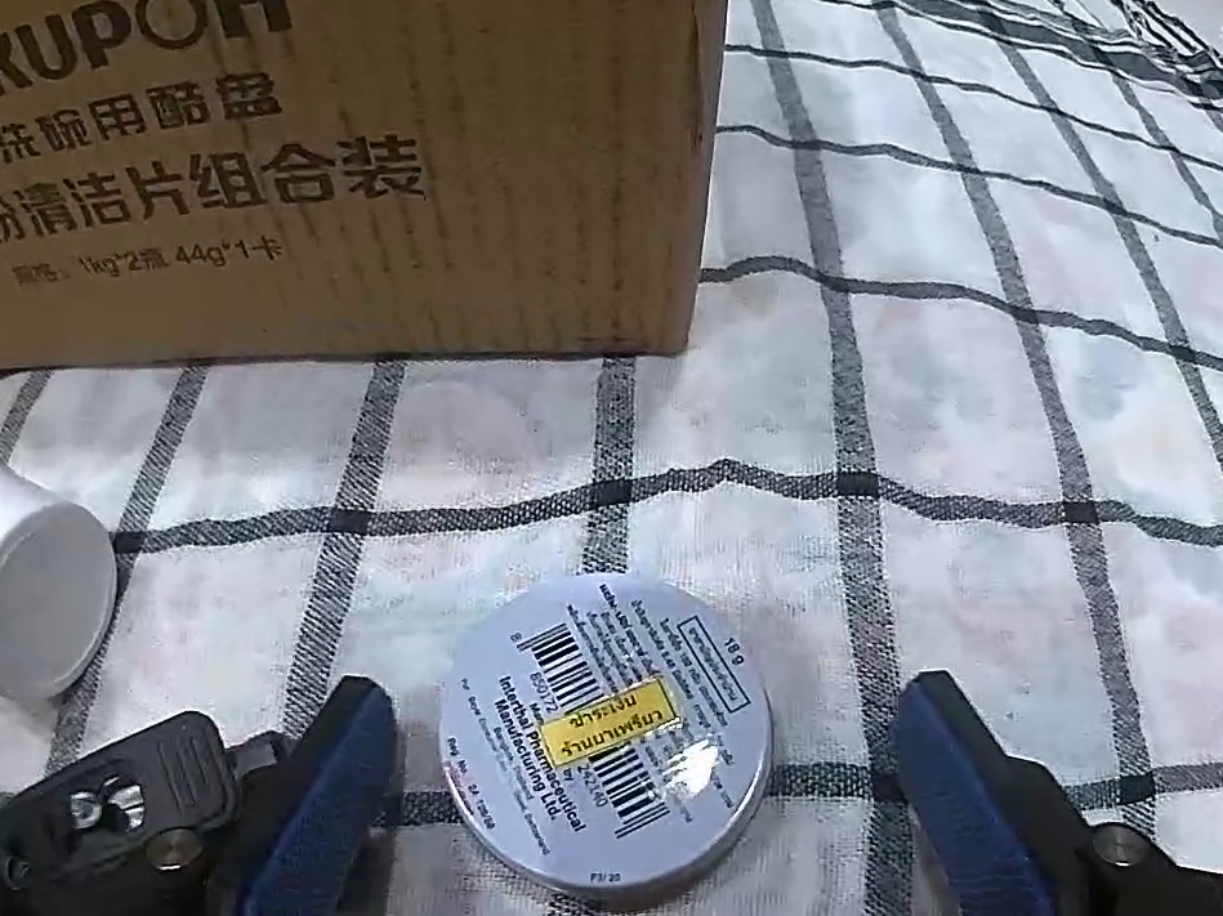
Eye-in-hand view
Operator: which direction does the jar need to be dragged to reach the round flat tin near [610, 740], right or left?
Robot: right
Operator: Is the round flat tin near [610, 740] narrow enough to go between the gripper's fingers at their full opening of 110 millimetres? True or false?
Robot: true
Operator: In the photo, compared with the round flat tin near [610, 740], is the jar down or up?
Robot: up
